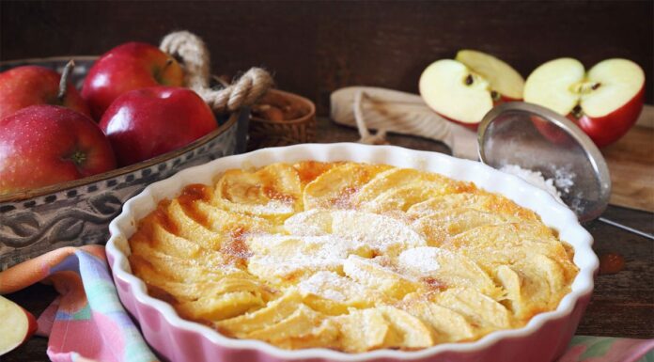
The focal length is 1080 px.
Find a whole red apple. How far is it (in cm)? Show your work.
Pixel: (155, 122)
Endpoints: (104, 133), (210, 110)
Span in pixels = sqrt((210 - 104)^2 + (133 - 110)^2) = 108 px
Real span ≈ 7.0 cm
Distance from the camera = focal length * real span / span in pixels = 1080 * 7.0 / 108 = 70.0 cm
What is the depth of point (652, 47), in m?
0.876
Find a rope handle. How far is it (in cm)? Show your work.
Pixel: (202, 74)
Endpoints: (162, 40), (256, 102)
Span in pixels = sqrt((256 - 162)^2 + (102 - 40)^2) = 113 px
Real span ≈ 8.0 cm
Distance from the camera = focal length * real span / span in pixels = 1080 * 8.0 / 113 = 76.5 cm
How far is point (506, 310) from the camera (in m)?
0.559
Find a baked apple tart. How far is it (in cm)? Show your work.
Pixel: (350, 259)
Endpoints: (132, 247), (576, 270)
Span in pixels = sqrt((576 - 132)^2 + (270 - 247)^2) = 445 px
Real span ≈ 24.8 cm
Distance from the camera = focal length * real span / span in pixels = 1080 * 24.8 / 445 = 60.2 cm
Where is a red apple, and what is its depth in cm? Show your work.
Pixel: (590, 95)
Endpoints: (527, 81), (642, 106)
Span in pixels = sqrt((642 - 527)^2 + (106 - 81)^2) = 118 px
Real span ≈ 9.1 cm
Distance from the camera = focal length * real span / span in pixels = 1080 * 9.1 / 118 = 83.3 cm
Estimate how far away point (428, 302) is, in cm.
56.2
